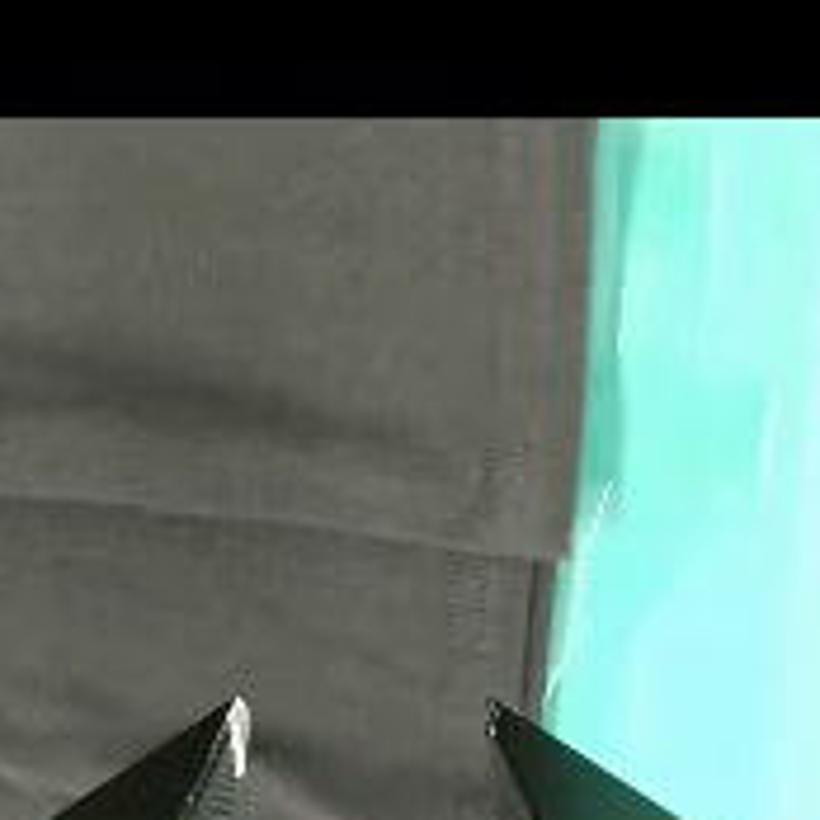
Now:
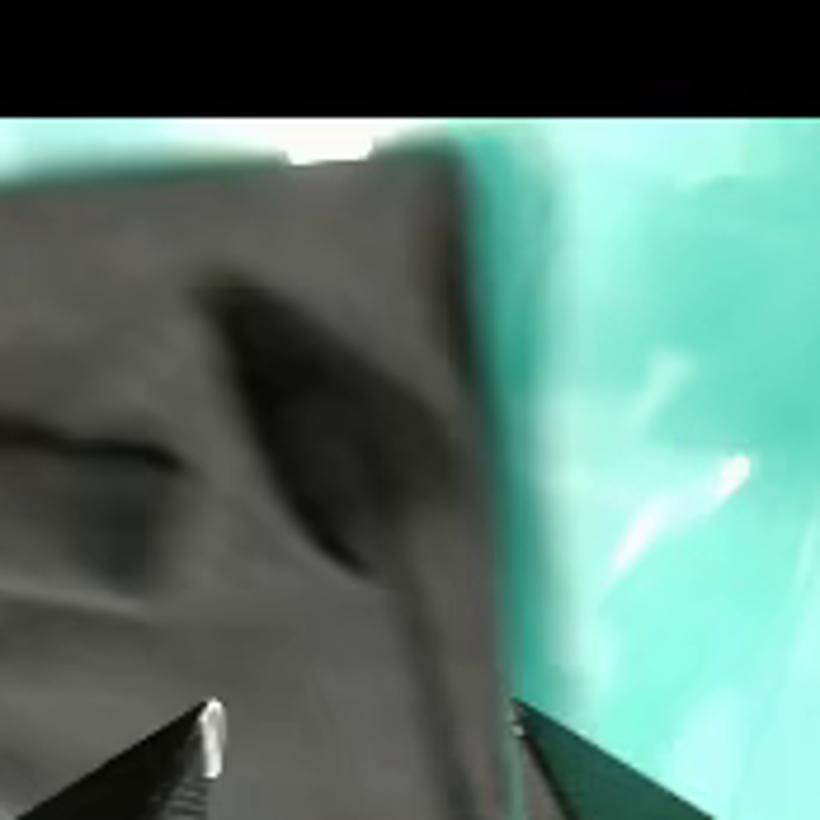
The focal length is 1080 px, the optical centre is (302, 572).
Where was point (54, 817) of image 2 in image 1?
on the gripper
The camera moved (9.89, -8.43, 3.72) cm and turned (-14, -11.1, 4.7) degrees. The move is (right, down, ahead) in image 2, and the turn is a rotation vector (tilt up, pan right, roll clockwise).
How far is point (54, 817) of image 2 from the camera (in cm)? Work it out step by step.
Match in image 1: it moves with the camera, so can't triangulate
Depth by eye ≈ 12.4 cm
